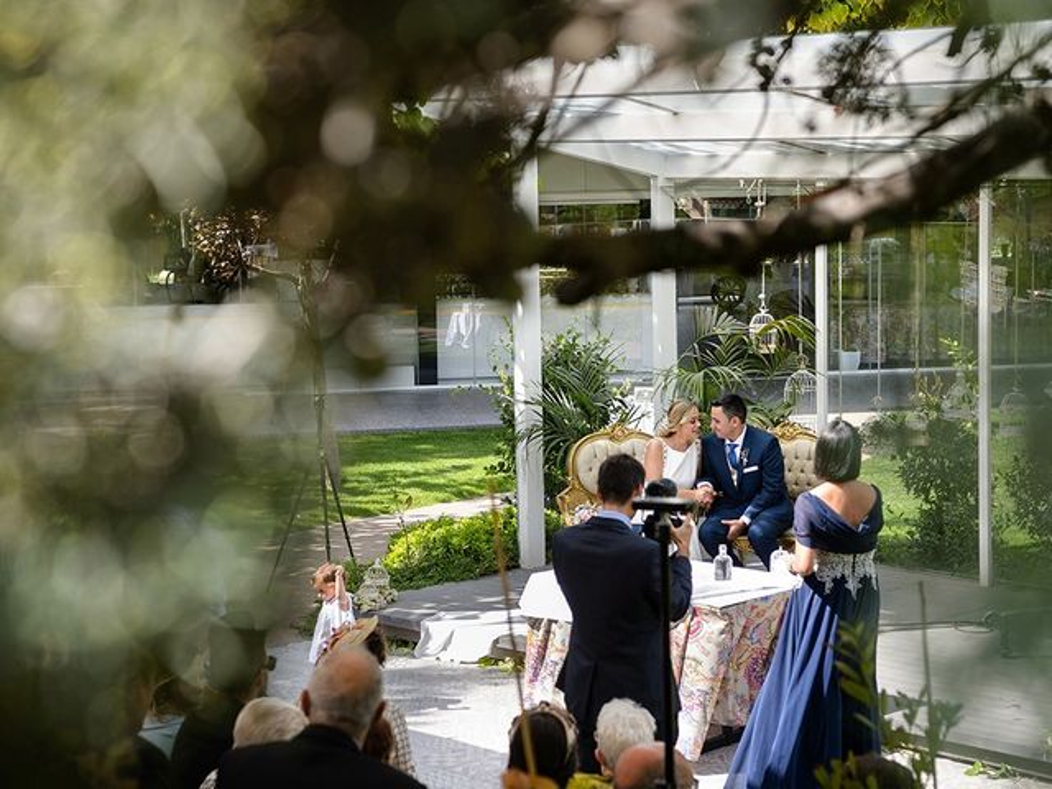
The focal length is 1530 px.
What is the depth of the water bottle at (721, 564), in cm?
702.3
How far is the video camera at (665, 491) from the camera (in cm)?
399.6
